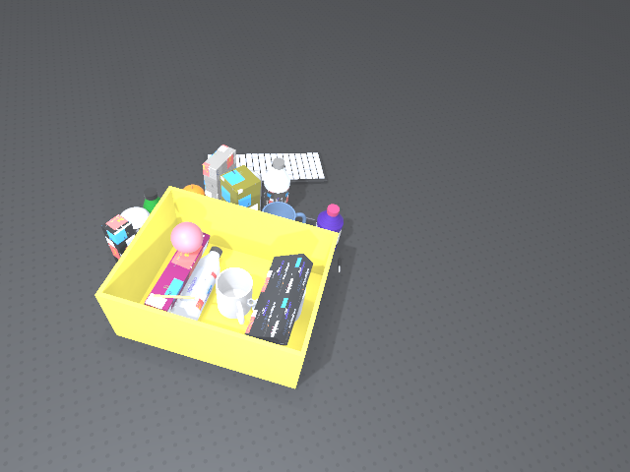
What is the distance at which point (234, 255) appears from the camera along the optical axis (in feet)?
3.478

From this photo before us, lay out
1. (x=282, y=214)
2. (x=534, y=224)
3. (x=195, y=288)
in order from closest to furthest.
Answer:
(x=195, y=288)
(x=282, y=214)
(x=534, y=224)

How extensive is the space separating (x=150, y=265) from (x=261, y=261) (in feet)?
0.864

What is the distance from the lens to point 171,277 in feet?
2.825

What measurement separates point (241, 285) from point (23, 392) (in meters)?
0.467

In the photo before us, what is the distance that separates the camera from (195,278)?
933 millimetres

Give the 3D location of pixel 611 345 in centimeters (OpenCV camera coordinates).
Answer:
(73.7, 27.3, 105.0)

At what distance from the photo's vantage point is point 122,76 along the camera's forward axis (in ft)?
4.799

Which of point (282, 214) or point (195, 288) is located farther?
point (282, 214)

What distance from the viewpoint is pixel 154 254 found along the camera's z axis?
0.950 metres

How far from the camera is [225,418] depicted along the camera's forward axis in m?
0.824

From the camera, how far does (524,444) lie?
0.871 m

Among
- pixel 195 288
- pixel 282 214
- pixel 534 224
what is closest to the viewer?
pixel 195 288

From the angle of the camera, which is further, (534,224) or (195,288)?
(534,224)

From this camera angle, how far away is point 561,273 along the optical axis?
1173 millimetres

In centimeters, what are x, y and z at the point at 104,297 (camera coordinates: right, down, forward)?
(-38.6, 11.3, 76.4)

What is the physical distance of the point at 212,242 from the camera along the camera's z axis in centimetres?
106.6

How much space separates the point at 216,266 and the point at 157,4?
144.0 cm

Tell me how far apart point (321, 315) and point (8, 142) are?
1.028 m

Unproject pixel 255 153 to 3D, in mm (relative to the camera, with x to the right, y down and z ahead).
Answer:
(-185, -253, 1287)

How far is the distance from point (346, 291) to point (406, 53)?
1.268 metres

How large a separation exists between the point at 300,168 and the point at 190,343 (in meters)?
0.640
